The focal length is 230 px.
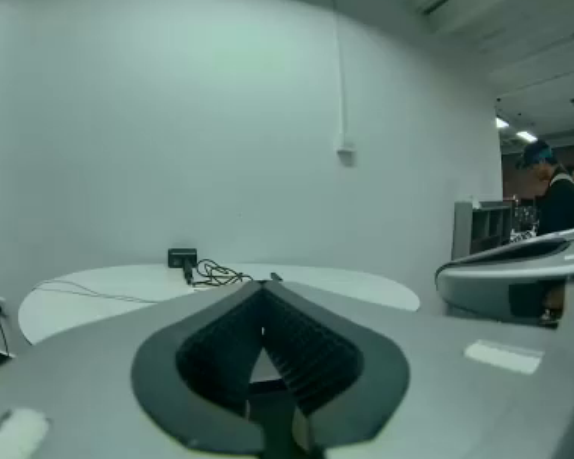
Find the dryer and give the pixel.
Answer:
(182, 259)

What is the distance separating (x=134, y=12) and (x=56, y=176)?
0.874m

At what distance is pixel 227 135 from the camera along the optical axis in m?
0.890

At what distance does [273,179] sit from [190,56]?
695 mm

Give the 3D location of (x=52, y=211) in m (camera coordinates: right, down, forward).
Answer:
(-0.982, -0.010, 0.687)

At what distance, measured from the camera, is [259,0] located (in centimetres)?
81.2

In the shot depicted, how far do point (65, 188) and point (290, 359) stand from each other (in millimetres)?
1109

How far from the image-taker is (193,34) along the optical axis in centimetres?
74.7

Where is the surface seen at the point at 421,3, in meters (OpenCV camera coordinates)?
(1.183, -1.703, 1.137)

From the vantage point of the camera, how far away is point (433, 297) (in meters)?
1.475

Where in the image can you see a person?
(549, 199)

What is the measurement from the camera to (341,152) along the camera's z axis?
3.561 feet

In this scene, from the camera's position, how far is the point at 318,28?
946 millimetres

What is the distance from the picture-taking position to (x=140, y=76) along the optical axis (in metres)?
0.712

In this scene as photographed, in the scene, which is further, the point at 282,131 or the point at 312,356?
the point at 282,131

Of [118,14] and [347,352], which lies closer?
[347,352]

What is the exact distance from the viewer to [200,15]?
736mm

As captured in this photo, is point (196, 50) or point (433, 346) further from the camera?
point (196, 50)

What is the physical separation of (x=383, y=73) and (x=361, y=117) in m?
0.384
